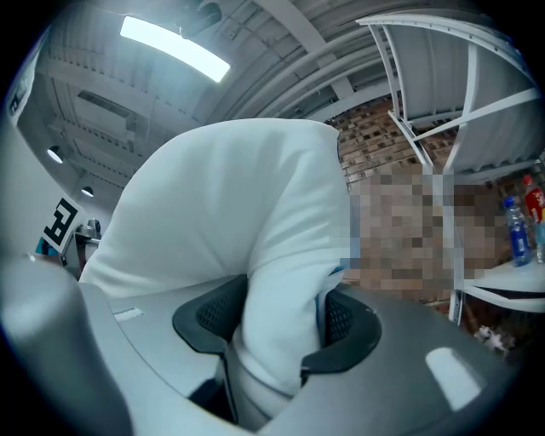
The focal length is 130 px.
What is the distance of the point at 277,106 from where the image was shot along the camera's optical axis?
110.6 cm

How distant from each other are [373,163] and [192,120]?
247.1cm

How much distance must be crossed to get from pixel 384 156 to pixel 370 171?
142 mm

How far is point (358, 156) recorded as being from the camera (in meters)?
0.720

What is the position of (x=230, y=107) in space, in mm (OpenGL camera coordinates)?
(-621, 1527, -1453)

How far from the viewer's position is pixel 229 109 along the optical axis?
147.5cm

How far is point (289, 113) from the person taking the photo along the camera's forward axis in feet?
5.051

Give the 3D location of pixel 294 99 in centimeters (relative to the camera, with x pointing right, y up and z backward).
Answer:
(20.3, 118.2, -103.4)

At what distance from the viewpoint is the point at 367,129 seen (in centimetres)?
70.7

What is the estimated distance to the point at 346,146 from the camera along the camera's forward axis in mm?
803

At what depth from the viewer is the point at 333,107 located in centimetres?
100.3

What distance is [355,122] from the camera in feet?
2.588

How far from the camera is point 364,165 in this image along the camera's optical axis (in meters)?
0.674

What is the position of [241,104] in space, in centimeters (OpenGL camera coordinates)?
(-44.4, 150.8, -139.4)
